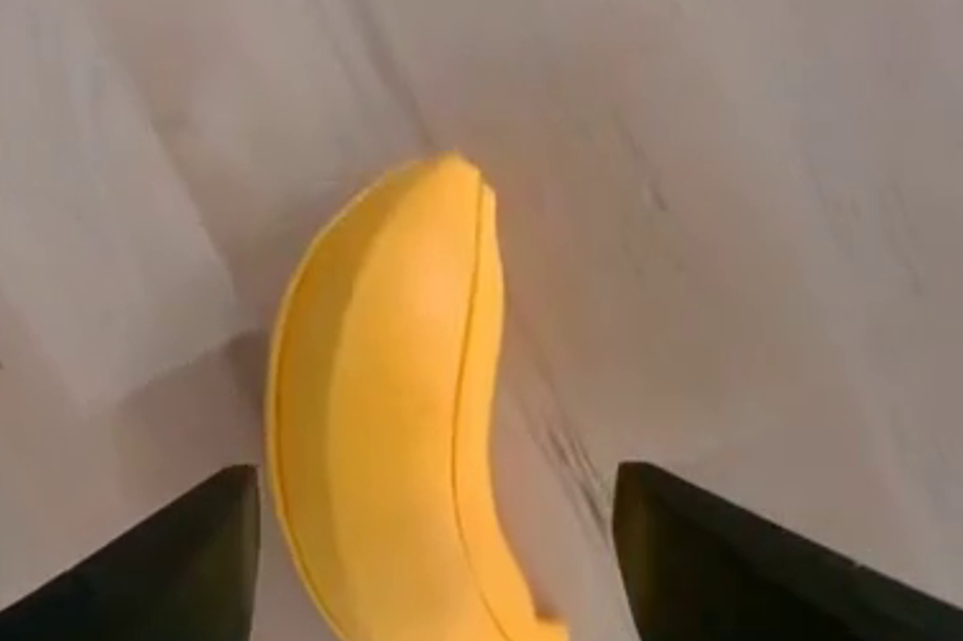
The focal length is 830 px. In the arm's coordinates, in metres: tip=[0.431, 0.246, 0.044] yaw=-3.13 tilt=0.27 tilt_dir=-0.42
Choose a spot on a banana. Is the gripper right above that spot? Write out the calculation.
Banana: pixel (384, 358)
Spot straight below the gripper: (466, 453)
Offset right in the picture ≈ -0.012 m
Offset up in the picture ≈ 0.015 m
Picture right, in the arm's axes = (cos(yaw), sin(yaw)) = (cos(-3.13), sin(-3.13)) = (-1.000, -0.012)
Picture up, in the arm's axes = (-sin(yaw), cos(yaw)) = (0.012, -1.000)
Move = offset right × picture right + offset up × picture up = -0.012 × (-1.000, -0.012) + 0.015 × (0.012, -1.000) = (0.012, -0.015) m
New position = tip + move = (0.431, 0.246) + (0.012, -0.015) = (0.443, 0.231) m
Length of the move = √(0.012² + (-0.015)²) = 0.019 m
Lined up (within 0.02 m)? 0.019 < 0.02, so yes
